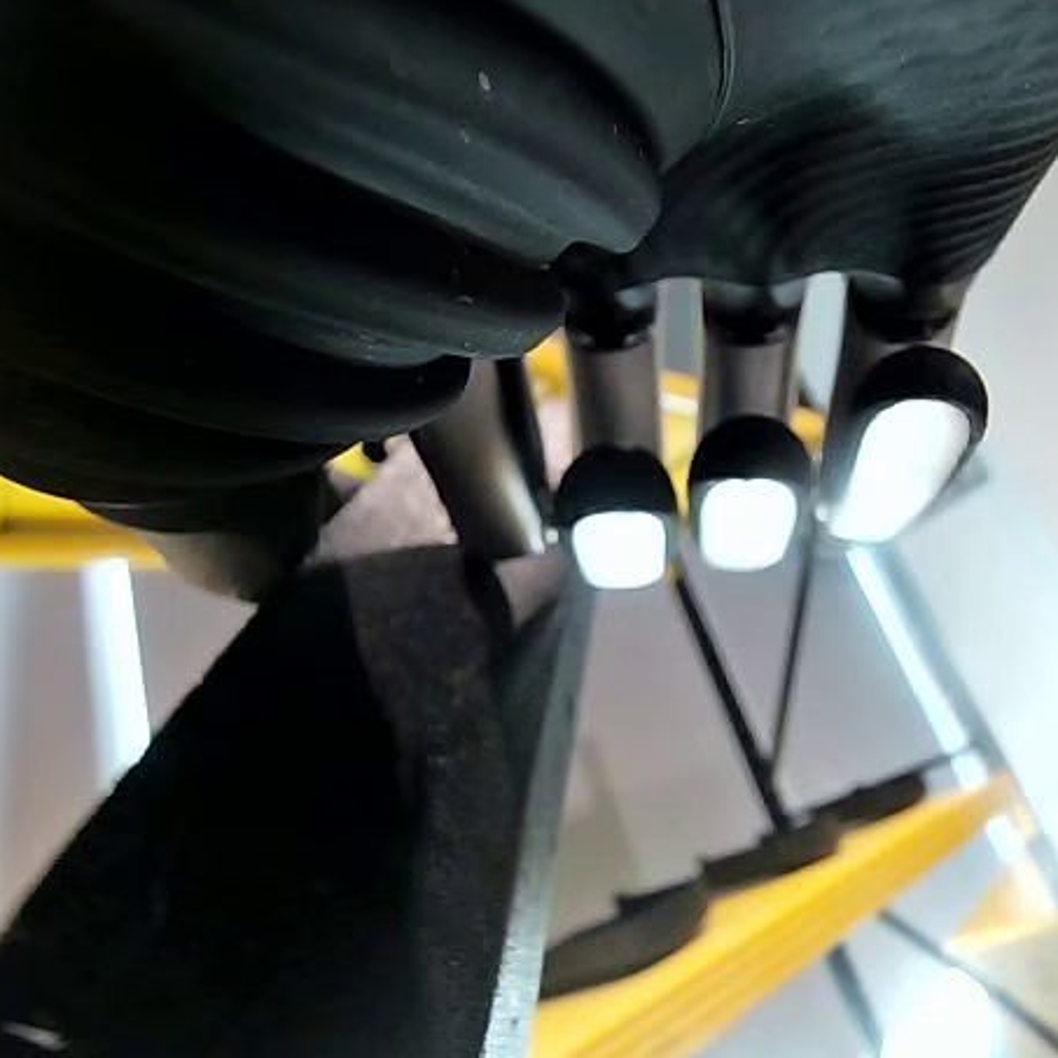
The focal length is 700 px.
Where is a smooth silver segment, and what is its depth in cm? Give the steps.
Position in the image: (617, 405)
Endpoints: (612, 341), (618, 446)
Apparent span = √((618 - 612)² + (446 - 341)²) = 105 px
Real span ≈ 1.8 cm
Distance from the camera = focal length × real span / apparent span = 700 × 1.8 / 105 = 12.0 cm
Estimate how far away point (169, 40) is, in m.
0.040
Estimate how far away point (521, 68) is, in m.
0.052
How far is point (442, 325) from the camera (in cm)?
6.9
